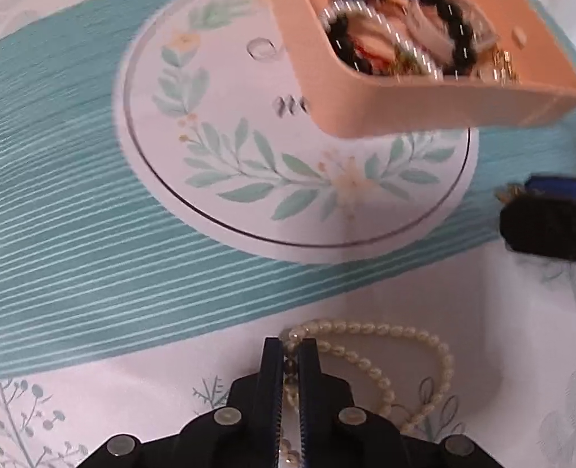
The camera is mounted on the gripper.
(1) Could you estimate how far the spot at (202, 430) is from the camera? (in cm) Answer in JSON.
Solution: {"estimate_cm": 6.9}
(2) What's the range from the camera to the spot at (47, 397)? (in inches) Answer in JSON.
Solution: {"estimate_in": 4.5}
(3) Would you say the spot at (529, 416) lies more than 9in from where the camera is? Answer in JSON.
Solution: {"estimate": false}
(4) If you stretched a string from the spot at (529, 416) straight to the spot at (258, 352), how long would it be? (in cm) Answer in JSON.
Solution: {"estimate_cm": 15.6}
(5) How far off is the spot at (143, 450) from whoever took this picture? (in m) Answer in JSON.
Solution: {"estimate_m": 0.064}
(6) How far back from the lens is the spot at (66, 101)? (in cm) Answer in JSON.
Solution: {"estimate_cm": 15.1}
